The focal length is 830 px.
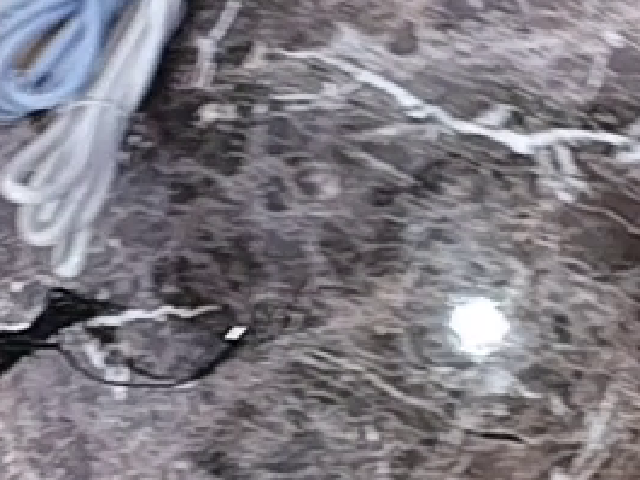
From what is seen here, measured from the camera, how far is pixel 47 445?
411 mm

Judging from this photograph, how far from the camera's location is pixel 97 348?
402mm

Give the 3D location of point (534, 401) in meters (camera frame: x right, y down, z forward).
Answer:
(0.068, 0.052, 0.255)

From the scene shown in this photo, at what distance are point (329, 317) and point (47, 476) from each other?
19.4 centimetres

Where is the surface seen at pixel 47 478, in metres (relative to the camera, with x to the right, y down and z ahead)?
(-0.143, 0.122, 0.403)

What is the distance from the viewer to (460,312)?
282mm

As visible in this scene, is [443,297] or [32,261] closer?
[443,297]

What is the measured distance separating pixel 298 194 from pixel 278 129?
3.6 centimetres

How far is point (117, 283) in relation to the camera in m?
0.406

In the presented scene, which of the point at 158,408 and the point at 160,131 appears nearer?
the point at 158,408

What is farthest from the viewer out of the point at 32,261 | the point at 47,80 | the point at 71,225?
the point at 32,261

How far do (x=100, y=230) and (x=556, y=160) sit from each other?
25.1 centimetres

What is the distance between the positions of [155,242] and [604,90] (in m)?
0.223

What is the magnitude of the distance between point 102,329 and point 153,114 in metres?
0.113

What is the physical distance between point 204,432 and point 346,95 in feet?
0.505

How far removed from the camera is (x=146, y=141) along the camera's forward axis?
0.423 metres

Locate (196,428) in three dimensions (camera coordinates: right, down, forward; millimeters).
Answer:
(-53, 80, 345)

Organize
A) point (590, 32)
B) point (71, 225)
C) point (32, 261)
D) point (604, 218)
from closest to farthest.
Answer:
point (604, 218)
point (590, 32)
point (71, 225)
point (32, 261)

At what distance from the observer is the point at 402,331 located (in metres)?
0.294

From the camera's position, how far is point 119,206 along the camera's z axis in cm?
42.1

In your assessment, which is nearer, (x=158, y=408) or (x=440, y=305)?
(x=440, y=305)

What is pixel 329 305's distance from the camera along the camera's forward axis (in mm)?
318

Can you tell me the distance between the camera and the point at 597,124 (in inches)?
10.54
